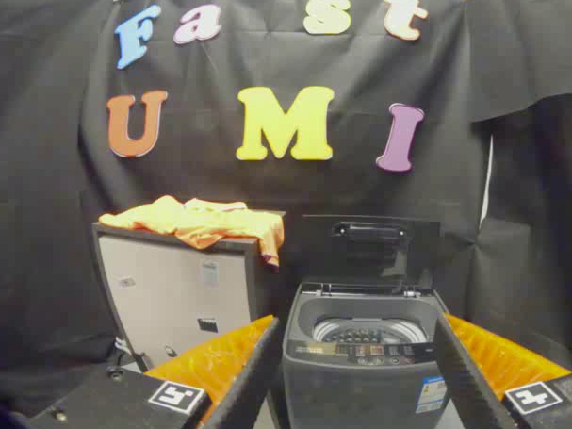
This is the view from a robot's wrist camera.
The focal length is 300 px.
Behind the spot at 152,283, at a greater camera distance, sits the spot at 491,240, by thirty-three centimetres.
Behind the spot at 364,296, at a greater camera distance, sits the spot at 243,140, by thirty-six centimetres.
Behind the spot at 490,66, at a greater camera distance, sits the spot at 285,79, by twenty-nine centimetres.
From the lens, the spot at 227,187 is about one hundred sixteen centimetres away.
